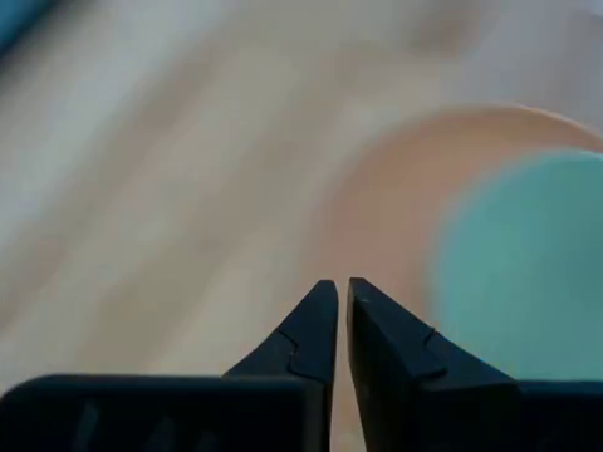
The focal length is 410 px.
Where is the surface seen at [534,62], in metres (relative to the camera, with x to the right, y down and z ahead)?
(0.186, -0.131, 0.322)

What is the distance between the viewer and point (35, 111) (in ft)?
1.092

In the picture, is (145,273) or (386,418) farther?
(145,273)

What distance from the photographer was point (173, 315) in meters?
0.274

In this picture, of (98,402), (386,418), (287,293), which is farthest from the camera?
(287,293)

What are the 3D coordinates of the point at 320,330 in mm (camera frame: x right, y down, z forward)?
(4, 19, 75)

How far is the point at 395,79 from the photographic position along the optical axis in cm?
32.4

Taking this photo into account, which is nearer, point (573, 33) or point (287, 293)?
point (287, 293)

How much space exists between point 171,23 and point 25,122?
0.146 meters

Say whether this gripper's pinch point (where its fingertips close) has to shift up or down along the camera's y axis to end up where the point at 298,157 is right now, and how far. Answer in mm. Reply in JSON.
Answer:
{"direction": "up", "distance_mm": 72}

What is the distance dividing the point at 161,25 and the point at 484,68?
0.273 metres

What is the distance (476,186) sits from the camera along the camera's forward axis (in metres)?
0.288

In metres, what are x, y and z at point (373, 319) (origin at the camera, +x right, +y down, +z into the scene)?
(0.014, 0.018, 0.079)

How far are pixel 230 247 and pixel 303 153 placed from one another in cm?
8.9

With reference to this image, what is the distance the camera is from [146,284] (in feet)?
0.924

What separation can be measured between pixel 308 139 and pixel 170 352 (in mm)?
180

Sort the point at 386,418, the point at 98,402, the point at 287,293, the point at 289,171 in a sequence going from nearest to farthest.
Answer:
the point at 98,402
the point at 386,418
the point at 287,293
the point at 289,171

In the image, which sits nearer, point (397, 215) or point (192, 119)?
point (397, 215)

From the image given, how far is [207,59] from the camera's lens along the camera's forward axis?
1.115 ft

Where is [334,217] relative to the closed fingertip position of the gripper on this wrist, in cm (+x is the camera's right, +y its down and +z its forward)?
(1.3, -2.6, 18.1)

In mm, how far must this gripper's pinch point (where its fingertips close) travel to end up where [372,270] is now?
169

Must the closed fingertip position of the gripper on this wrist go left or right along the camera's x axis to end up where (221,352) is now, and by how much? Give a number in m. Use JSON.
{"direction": "left", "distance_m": 0.063}

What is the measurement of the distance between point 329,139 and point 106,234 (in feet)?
0.588

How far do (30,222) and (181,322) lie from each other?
0.464ft

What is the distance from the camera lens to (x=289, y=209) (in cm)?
29.4

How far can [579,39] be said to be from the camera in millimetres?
327

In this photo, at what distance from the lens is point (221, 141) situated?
315 millimetres
